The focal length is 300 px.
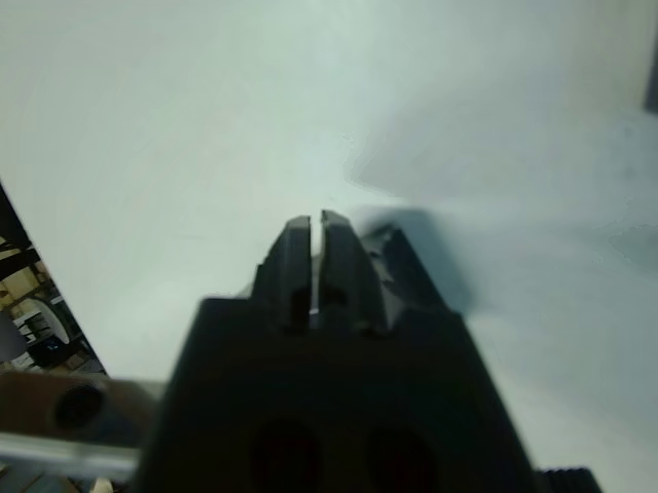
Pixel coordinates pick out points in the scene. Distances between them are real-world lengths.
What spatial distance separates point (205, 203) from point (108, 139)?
0.334ft

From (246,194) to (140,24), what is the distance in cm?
11.4

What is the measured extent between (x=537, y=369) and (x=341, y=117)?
157 mm

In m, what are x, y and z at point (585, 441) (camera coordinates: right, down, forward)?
(0.143, 0.101, 0.153)

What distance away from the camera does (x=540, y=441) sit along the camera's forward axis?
16.8 centimetres

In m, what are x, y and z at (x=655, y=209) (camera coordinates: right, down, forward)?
(0.117, -0.014, 0.099)

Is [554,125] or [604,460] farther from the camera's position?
[604,460]

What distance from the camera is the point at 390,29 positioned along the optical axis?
118mm

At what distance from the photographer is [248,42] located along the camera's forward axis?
14.8 centimetres

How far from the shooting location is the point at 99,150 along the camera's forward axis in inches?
9.92

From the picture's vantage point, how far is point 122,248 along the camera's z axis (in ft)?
1.019

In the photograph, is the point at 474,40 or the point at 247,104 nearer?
the point at 474,40

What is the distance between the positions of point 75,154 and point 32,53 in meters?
0.083

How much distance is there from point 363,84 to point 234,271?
0.162 m

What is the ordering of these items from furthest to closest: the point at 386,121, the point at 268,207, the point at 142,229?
the point at 142,229 > the point at 268,207 > the point at 386,121

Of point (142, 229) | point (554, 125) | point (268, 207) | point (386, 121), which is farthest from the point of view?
point (142, 229)

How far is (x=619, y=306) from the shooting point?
0.120 meters

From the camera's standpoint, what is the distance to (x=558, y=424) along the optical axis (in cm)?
15.6

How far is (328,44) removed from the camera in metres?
0.131

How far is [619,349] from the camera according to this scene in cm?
12.7

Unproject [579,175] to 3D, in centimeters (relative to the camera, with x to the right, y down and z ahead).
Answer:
(9.6, -2.7, 10.8)

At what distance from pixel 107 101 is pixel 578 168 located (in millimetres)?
280
